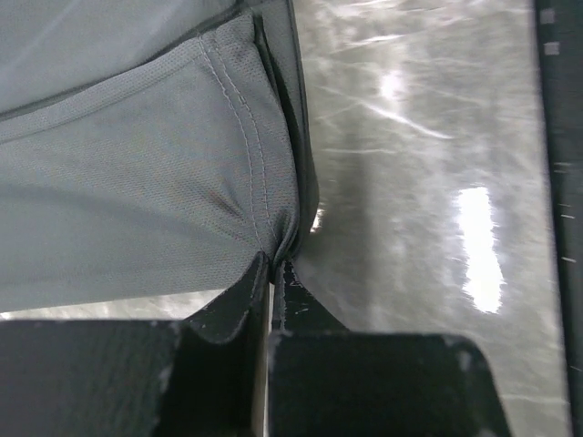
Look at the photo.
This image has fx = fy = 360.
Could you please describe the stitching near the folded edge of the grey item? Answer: Two roughly parallel lines of stitching run along it near the edge.
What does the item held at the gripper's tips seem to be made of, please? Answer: Woven or knitted fabric
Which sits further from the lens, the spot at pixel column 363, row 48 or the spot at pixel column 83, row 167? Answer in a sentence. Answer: Of the spot at pixel column 83, row 167 and the spot at pixel column 363, row 48, the more distant from the viewpoint is the spot at pixel column 83, row 167.
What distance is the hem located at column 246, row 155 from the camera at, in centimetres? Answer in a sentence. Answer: The camera sees the hem located at column 246, row 155 at a depth of 15.1 cm.
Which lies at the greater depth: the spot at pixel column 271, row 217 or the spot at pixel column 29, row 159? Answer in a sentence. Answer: Between the spot at pixel column 271, row 217 and the spot at pixel column 29, row 159, the more distant from the lens is the spot at pixel column 29, row 159.
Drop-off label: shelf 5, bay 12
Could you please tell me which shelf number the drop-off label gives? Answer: The drop-off label gives shelf 5.
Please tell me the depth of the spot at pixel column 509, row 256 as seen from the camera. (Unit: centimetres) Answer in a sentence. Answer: The spot at pixel column 509, row 256 lies at roughly 13.3 cm from the camera.
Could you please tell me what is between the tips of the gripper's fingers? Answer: A corner of the grey cloth is between the tips of the gripper's fingers.
